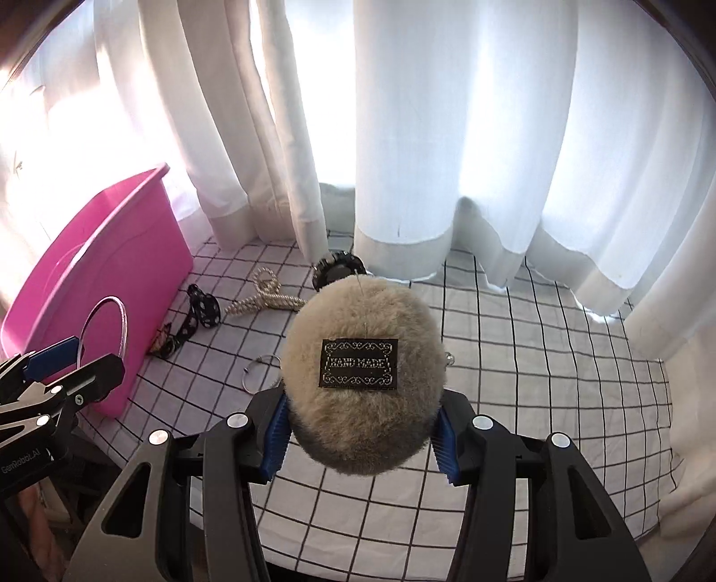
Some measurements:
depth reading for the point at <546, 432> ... 23.1 centimeters
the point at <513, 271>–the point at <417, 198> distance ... 17.3 centimeters
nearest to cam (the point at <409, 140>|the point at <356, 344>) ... the point at <356, 344>
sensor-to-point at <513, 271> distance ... 32.9 centimeters
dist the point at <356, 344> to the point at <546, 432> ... 28.6 centimeters
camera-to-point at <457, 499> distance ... 20.6 centimeters
